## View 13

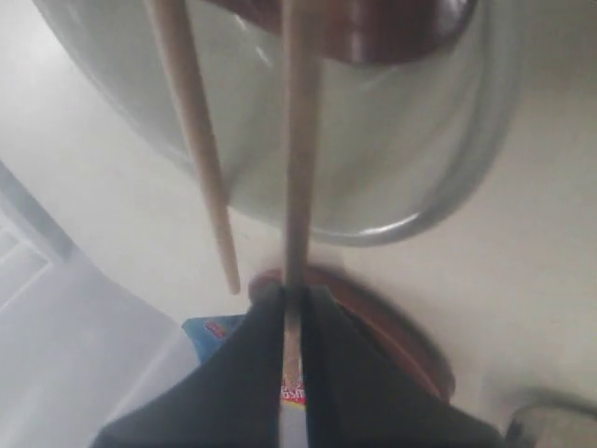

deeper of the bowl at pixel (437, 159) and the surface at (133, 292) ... The surface at (133, 292).
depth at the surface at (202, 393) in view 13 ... 7 cm.
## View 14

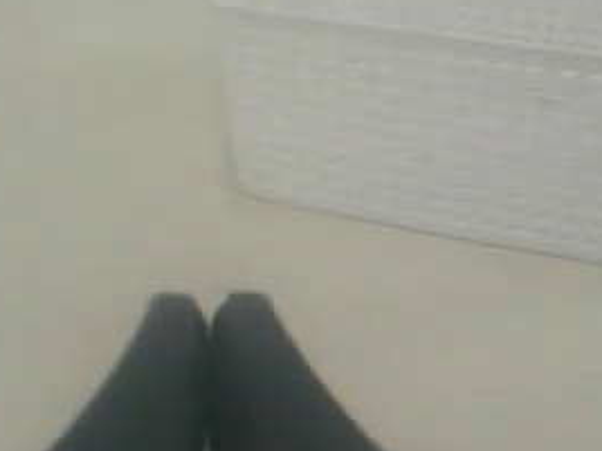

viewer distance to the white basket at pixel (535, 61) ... 36 cm.
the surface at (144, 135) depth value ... 47 cm.
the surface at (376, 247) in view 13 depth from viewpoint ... 22 cm.
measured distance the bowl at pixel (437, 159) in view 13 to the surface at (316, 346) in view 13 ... 5 cm.
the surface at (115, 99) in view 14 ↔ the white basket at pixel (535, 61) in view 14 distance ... 21 cm.
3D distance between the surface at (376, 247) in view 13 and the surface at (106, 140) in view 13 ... 22 cm.
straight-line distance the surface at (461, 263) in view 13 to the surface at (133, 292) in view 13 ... 60 cm.
